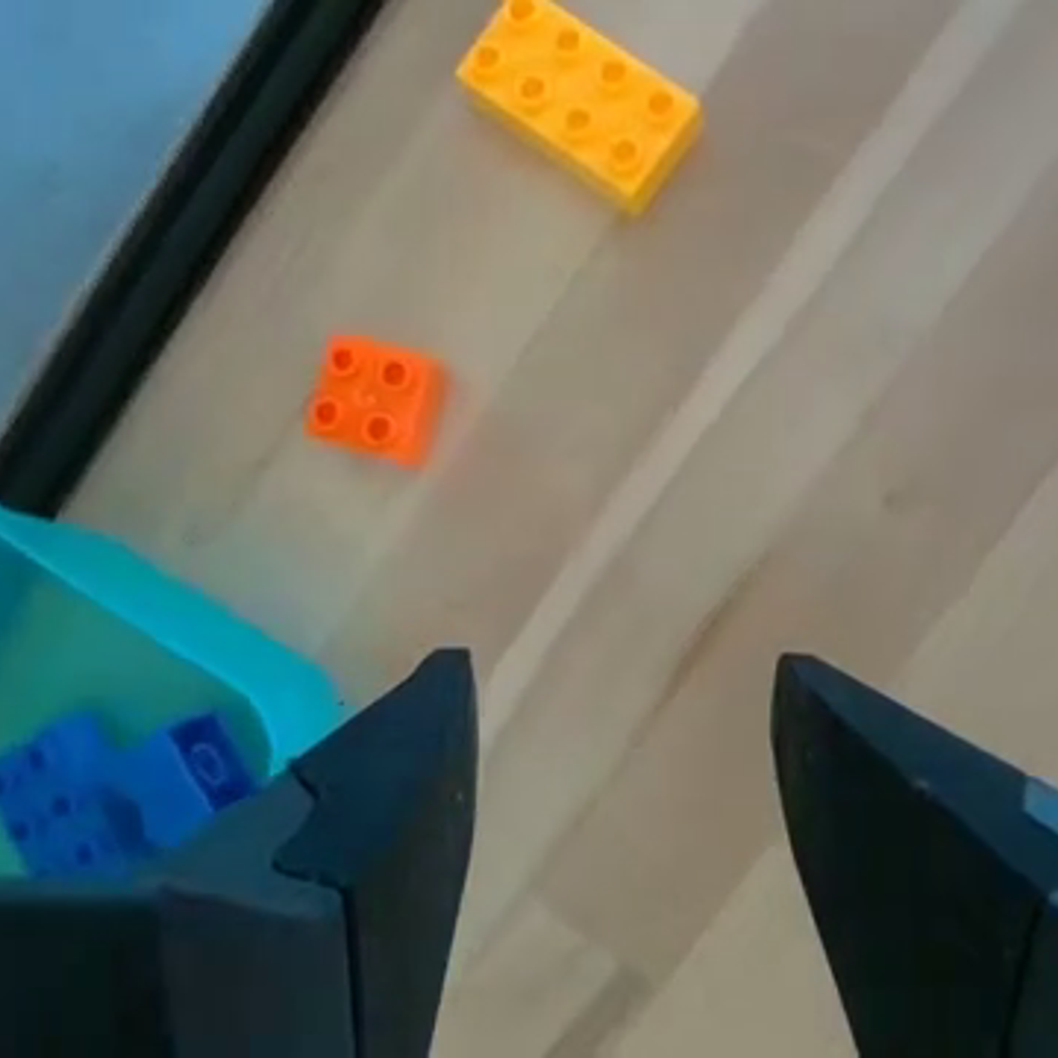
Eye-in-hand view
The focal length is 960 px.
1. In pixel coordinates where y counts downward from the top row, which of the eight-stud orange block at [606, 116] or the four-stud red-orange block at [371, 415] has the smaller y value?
the eight-stud orange block
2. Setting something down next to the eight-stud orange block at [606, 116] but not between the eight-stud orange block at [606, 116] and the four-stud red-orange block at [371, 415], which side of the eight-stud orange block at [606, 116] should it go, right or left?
right
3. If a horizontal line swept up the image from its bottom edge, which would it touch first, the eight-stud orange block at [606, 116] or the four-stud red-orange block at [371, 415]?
the four-stud red-orange block
